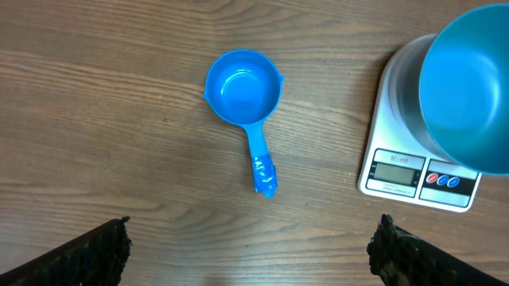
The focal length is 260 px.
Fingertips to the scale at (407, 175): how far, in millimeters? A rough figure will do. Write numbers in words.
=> three hundred nine millimetres
